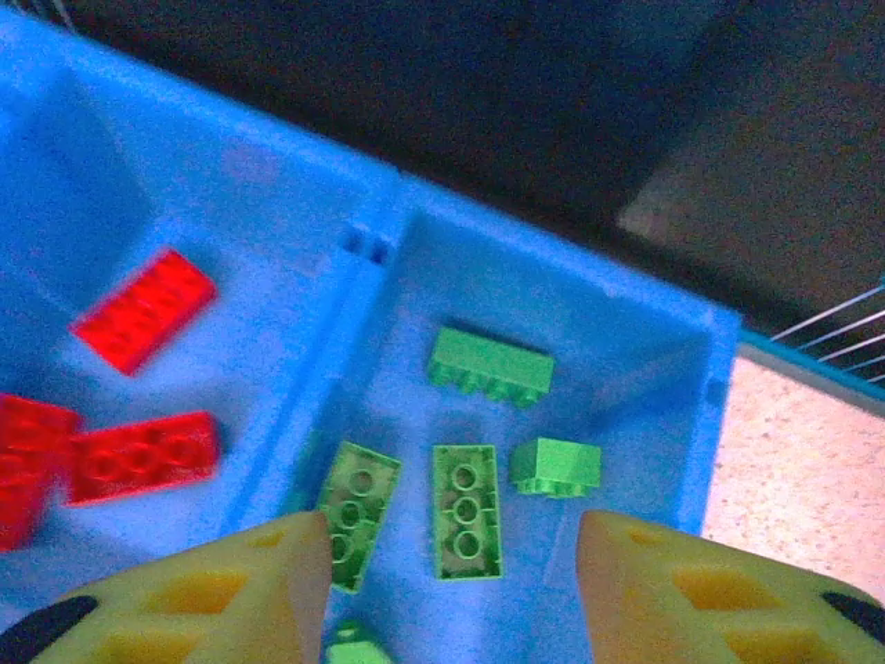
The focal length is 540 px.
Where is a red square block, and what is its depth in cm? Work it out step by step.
Pixel: (140, 317)
Edges: (98, 352), (194, 266)
Size in pixels = sqrt((194 - 98)^2 + (352 - 266)^2) = 129 px
Physical size ≈ 6.3 cm
Depth = focal length * physical size / size in pixels = 540 * 6.3 / 129 = 26.4 cm
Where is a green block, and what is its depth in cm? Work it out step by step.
Pixel: (465, 473)
Edges: (466, 445), (469, 578)
Size in pixels = sqrt((469 - 466)^2 + (578 - 445)^2) = 133 px
Physical size ≈ 6.4 cm
Depth = focal length * physical size / size in pixels = 540 * 6.4 / 133 = 26.0 cm
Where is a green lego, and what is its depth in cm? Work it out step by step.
Pixel: (364, 476)
Edges: (320, 507), (378, 528)
Size in pixels = sqrt((378 - 320)^2 + (528 - 507)^2) = 62 px
Physical size ≈ 3.0 cm
Depth = focal length * physical size / size in pixels = 540 * 3.0 / 62 = 26.1 cm
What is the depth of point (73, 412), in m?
0.264
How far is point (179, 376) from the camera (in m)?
0.285
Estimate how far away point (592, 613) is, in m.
0.085
